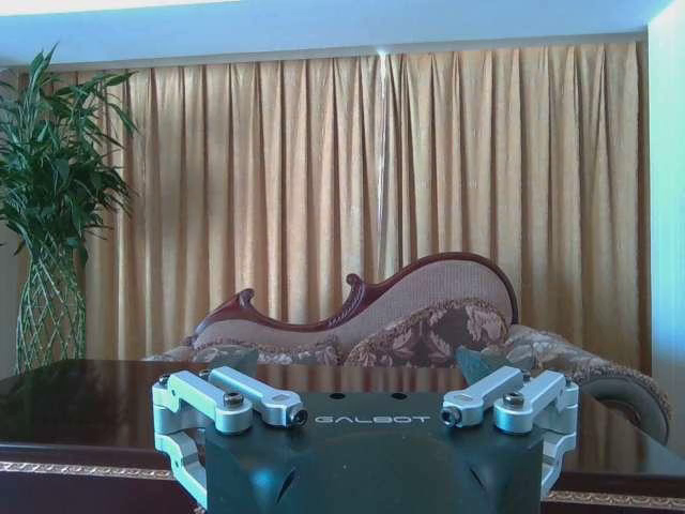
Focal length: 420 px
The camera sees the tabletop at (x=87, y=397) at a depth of 30.7 in.
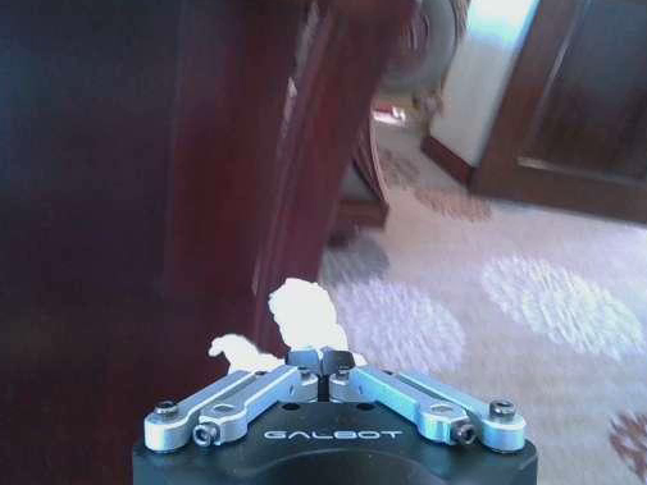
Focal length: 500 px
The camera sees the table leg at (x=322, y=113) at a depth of 18.5 in.
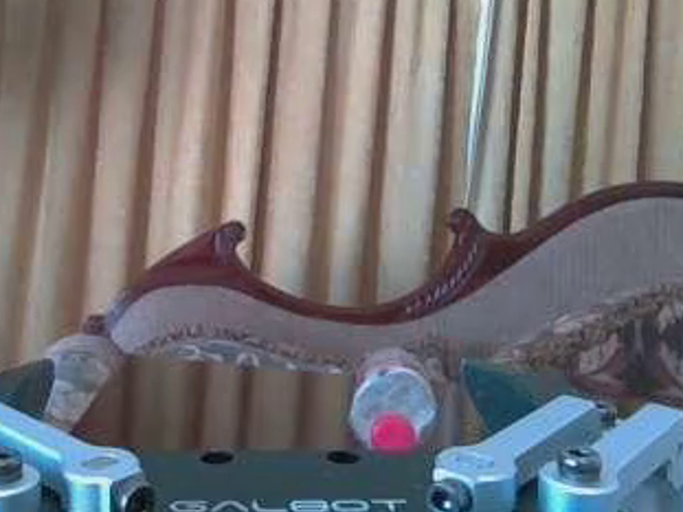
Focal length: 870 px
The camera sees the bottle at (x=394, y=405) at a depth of 27.3 in.
